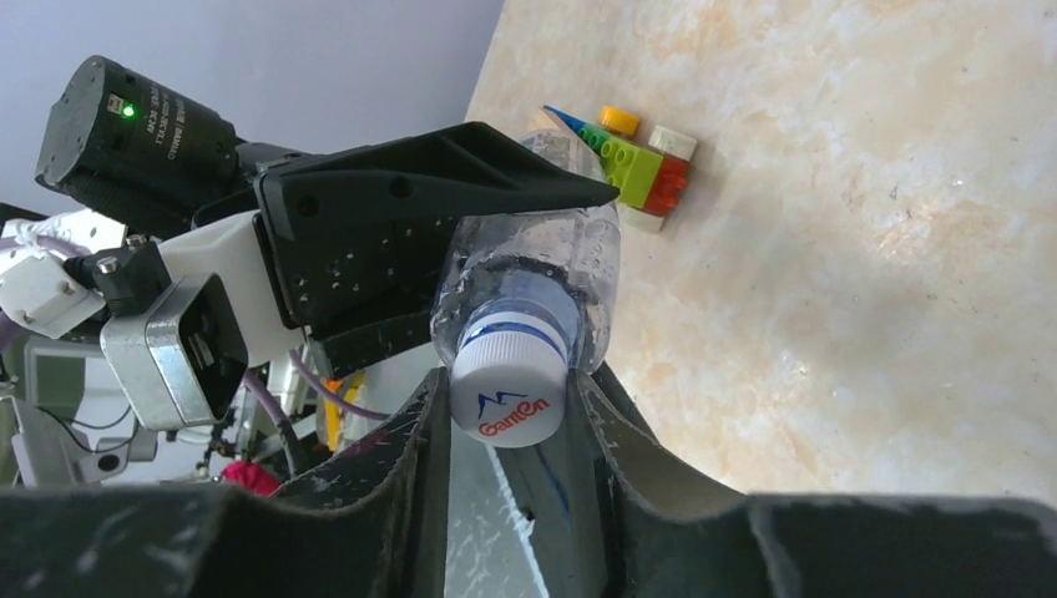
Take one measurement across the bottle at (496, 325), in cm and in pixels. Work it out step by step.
Actual size ≈ 5.4 cm
Edge pixels: (431, 325), (610, 325)
Size in the image = 610 - 431 = 179 px
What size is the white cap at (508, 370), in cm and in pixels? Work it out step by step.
Actual size ≈ 3.5 cm
Edge pixels: (508, 313), (508, 446)
Size in the image = 446 - 313 = 133 px
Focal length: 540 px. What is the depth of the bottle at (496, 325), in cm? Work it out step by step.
Distance = focal length · actual size / size in the image = 540 · 5.4 / 179 = 16.3 cm
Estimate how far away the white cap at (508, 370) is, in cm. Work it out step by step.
Distance = focal length · actual size / size in the image = 540 · 3.5 / 133 = 14.2 cm
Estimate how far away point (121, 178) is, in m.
0.213
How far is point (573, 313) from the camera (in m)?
0.154
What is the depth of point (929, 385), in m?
0.203
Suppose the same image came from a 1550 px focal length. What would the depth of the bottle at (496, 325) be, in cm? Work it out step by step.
Distance = focal length · actual size / size in the image = 1550 · 5.4 / 179 = 46.8 cm
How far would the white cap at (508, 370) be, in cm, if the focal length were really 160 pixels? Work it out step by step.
Distance = focal length · actual size / size in the image = 160 · 3.5 / 133 = 4.2 cm
